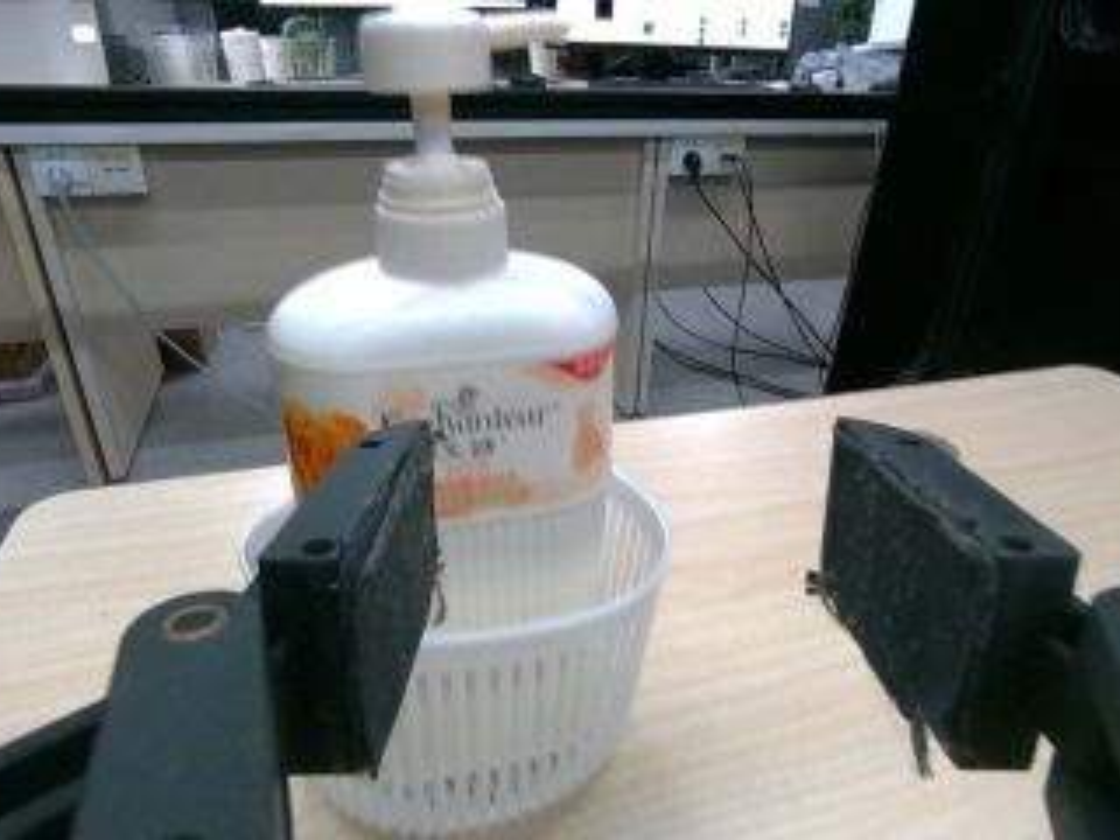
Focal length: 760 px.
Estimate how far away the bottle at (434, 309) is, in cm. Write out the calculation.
Physical span ~ 9.1 cm
Edges: (282, 304), (615, 317)
Span in pixels = sqrt((615 - 282)**2 + (317 - 304)**2) = 333 px
Distance from the camera = focal length * physical span / span in pixels = 760 * 9.1 / 333 = 20.8 cm
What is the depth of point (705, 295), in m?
2.13
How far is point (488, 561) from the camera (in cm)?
22.9
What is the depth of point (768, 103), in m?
1.13
